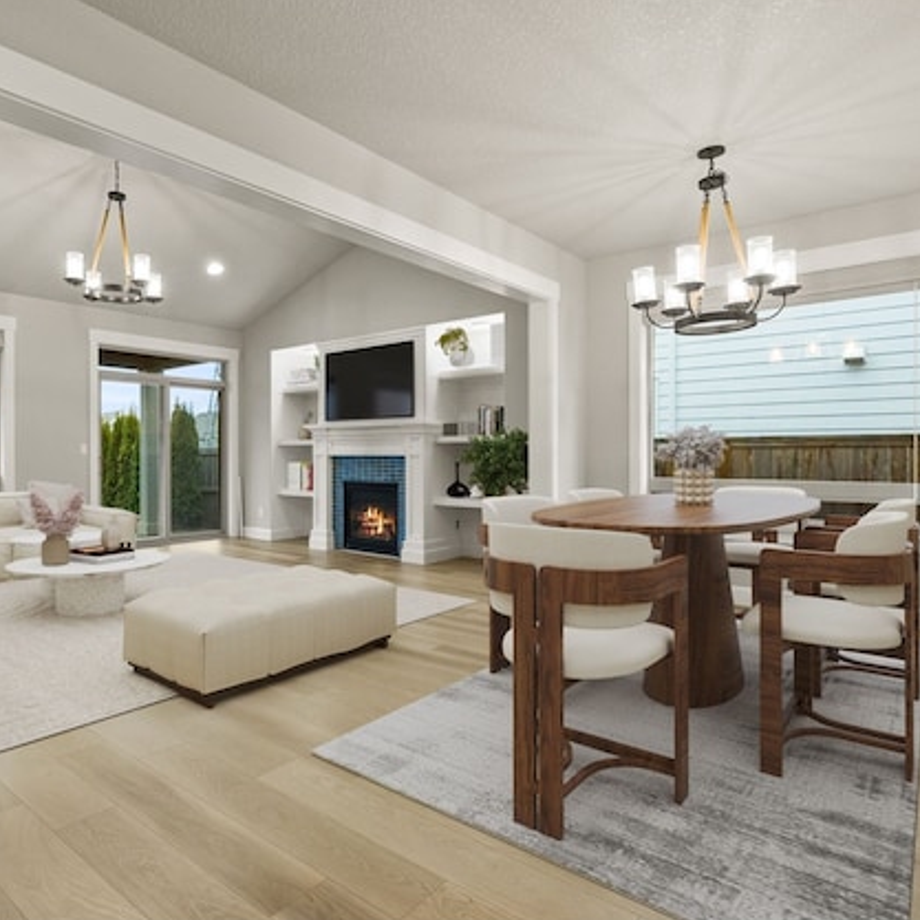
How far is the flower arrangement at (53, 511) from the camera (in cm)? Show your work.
Edges: (29, 502), (83, 502)
True size ≈ 34.5 cm
Size in pixels = 83 - 29 = 54 px
Focal length ≈ 670 px
Distance = focal length × true size / size in pixels = 670 × 34.5 / 54 = 428.1 cm
